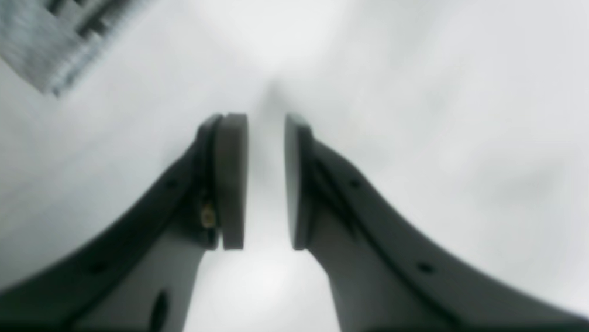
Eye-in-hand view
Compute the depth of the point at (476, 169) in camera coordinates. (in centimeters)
Looks like 17.2 centimeters.
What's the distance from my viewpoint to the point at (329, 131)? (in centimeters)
Looks like 16.6 centimeters.
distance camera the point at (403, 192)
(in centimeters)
Close to 17.0 centimeters.
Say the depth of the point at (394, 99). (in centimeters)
Roughly 16.6 centimeters from the viewpoint.
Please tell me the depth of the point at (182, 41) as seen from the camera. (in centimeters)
It's roughly 16.1 centimeters from the lens.
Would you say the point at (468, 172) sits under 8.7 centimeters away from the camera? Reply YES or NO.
NO
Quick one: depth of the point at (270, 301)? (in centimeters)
Depth: 17.7 centimeters.
